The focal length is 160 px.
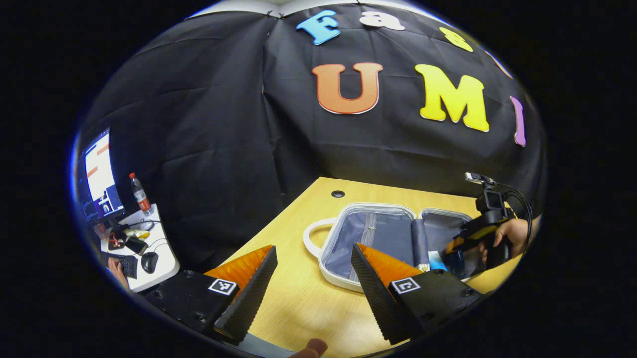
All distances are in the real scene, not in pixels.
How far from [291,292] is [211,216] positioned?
669mm

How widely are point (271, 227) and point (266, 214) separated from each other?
1.506 ft

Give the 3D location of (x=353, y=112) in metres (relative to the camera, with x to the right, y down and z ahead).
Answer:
(0.143, -0.319, 0.572)

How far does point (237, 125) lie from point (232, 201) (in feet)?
1.385

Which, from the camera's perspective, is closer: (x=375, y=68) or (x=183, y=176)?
(x=375, y=68)

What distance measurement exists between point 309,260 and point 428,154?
0.592 meters

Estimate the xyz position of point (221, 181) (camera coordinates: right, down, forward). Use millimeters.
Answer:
(-458, -5, 661)

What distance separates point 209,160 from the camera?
0.602m

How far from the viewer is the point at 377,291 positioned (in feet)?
0.231

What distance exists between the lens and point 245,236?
2.663ft

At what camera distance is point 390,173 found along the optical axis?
615 millimetres

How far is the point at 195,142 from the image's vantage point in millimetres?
540

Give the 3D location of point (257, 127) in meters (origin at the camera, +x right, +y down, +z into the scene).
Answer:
(-0.286, -0.299, 0.681)

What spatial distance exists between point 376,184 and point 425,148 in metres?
0.280

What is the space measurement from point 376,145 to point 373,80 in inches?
12.34

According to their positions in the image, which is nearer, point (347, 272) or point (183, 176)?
point (347, 272)

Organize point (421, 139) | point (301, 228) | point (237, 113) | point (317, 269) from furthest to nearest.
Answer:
point (237, 113) > point (421, 139) > point (301, 228) > point (317, 269)

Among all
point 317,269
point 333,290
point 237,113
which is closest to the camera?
point 333,290

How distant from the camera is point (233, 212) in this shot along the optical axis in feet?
2.414

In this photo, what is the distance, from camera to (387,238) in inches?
12.62

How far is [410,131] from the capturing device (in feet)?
1.665

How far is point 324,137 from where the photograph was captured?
66.2 cm

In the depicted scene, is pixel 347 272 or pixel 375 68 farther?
pixel 375 68
